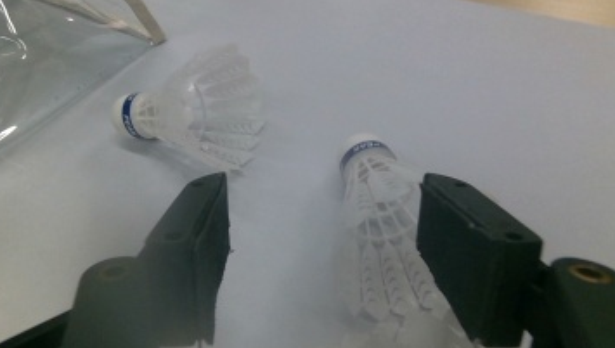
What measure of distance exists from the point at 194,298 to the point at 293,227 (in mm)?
104

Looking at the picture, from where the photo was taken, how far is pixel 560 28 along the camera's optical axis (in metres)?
0.271

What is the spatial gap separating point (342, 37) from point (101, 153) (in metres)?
0.179

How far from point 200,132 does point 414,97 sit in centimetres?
12.9

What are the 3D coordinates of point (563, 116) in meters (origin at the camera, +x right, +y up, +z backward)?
(0.143, 0.032, -0.215)

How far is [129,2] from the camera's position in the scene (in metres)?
0.247

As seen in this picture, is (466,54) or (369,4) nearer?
(466,54)

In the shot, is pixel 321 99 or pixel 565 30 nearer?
pixel 321 99

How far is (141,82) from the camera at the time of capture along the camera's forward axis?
25.0 centimetres

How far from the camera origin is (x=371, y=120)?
0.716ft

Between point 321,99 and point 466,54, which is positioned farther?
point 466,54

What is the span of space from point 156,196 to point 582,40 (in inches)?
11.42

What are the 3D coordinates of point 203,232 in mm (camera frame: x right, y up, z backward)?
(-21, -12, -74)

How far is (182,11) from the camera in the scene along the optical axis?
0.310 m

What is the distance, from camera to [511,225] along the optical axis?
0.074 metres

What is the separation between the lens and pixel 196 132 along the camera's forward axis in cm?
21.3

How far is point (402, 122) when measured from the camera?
0.709 feet
